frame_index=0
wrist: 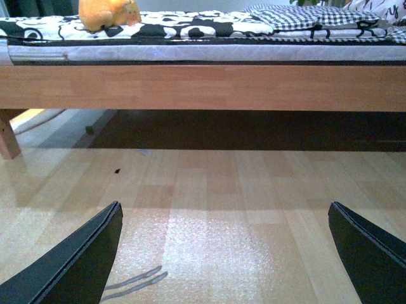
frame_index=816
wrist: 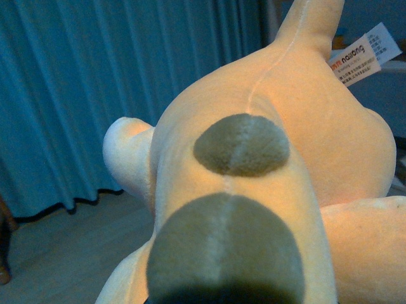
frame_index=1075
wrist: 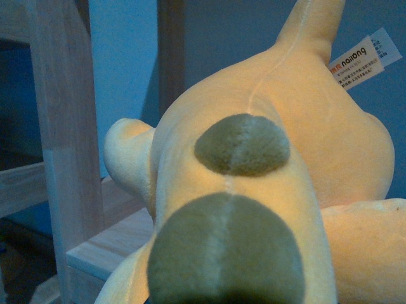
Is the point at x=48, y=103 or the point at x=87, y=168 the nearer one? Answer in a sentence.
I'd say the point at x=48, y=103.
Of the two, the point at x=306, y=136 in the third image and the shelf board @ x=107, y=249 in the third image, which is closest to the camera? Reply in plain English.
The point at x=306, y=136 in the third image, by the look of it.
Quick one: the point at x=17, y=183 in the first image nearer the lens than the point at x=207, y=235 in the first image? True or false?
False.
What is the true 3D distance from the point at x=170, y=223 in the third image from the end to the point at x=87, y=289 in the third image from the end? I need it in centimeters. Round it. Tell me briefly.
About 80 cm.
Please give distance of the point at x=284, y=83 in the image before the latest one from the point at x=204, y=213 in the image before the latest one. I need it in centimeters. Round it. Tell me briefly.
8 cm or so.
